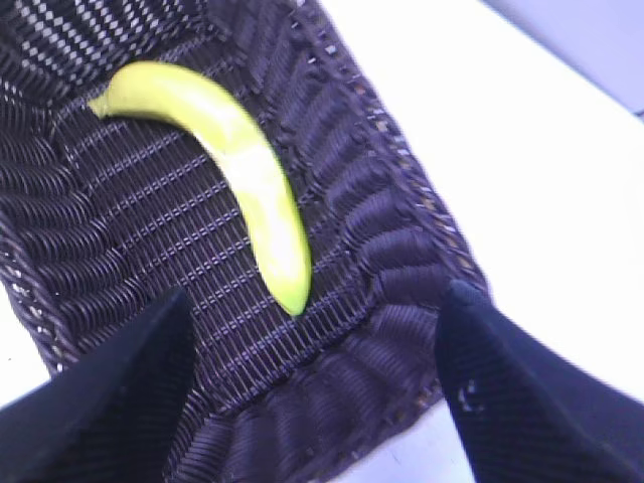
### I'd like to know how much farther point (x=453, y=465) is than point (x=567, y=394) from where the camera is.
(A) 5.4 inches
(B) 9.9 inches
(B)

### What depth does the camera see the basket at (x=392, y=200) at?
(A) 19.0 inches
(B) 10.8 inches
(B)

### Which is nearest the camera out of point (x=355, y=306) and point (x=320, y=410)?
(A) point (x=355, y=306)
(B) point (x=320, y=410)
(B)

